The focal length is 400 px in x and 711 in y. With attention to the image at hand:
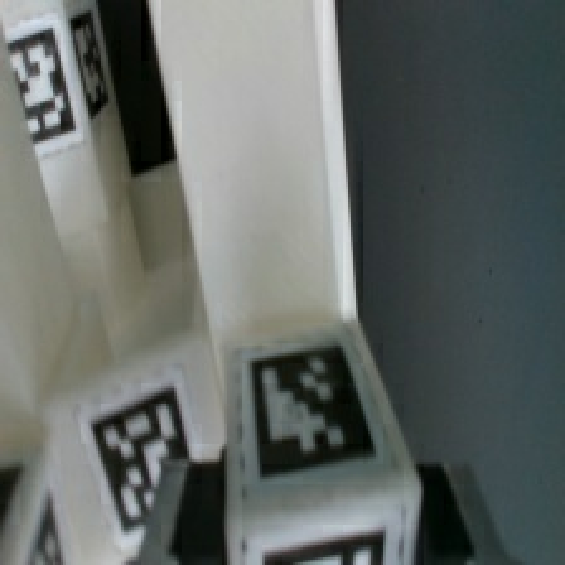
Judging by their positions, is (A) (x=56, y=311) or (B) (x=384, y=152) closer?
(A) (x=56, y=311)

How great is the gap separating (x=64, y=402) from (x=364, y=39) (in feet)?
0.47

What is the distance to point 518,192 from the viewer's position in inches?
8.28

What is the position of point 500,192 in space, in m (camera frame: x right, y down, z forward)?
(0.112, -0.025, 0.209)

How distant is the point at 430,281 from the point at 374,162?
5.1 centimetres

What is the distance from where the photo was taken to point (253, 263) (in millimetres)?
97

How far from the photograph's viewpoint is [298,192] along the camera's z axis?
94mm

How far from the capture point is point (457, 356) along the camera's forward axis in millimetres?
229

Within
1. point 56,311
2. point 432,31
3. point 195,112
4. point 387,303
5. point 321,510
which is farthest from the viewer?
point 387,303

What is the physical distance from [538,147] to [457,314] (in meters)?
0.06

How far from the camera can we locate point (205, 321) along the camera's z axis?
10.3cm

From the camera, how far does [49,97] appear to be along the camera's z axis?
15.7cm

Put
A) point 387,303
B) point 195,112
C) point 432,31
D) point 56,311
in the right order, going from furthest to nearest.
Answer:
point 387,303 → point 432,31 → point 56,311 → point 195,112

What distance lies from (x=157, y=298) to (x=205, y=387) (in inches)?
3.69

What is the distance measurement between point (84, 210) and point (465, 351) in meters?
0.20

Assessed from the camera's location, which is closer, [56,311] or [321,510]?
[321,510]

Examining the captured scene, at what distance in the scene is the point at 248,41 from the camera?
8.5 cm

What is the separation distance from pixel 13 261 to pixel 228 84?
58mm

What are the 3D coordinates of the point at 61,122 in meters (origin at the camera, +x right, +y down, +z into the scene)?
(-0.089, -0.035, 0.159)

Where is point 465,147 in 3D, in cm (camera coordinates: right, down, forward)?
(8.9, -3.7, 20.0)

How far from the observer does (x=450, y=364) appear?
230 millimetres

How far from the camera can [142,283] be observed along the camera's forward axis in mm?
194

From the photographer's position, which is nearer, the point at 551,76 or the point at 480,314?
the point at 551,76
